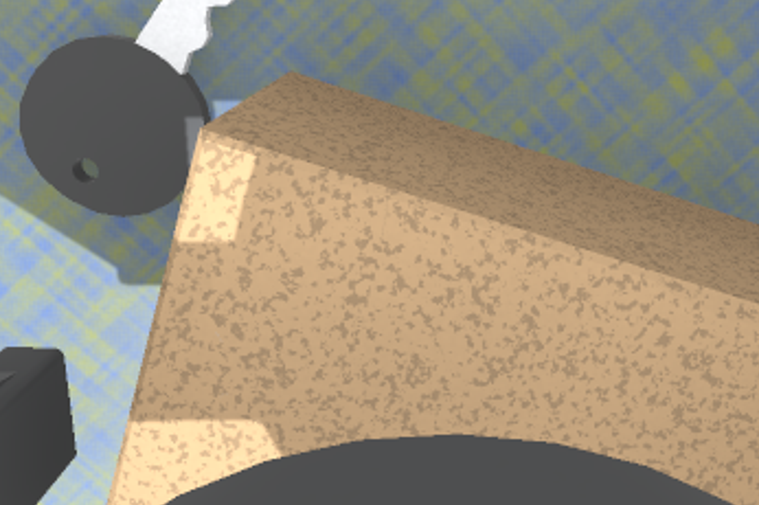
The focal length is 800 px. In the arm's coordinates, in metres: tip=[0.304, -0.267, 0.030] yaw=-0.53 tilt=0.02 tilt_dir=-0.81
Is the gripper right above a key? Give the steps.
Key: at (130, 95)
Going straight down, the gripper lands at: (457, 321)
Gap right in the image ~ -0.051 m
Gap up in the image ~ 0.040 m
Image right, in the arm's axes = (cos(yaw), sin(yaw)) = (cos(-0.53), sin(-0.53)) = (0.863, -0.506)
Image up, in the arm's axes = (-sin(yaw), cos(yaw)) = (0.506, 0.863)
Move = gap right * image right + gap up * image up = -0.051 * (0.863, -0.506) + 0.040 * (0.506, 0.863) = (-0.024, 0.060) m
Goal = tip + move = (0.304, -0.267) + (-0.024, 0.060) = (0.280, -0.207) m
Distance to move = sqrt((-0.024)**2 + 0.060**2) = 0.065 m
Lined up (within 0.02 m)? 0.065 >= 0.02, so no
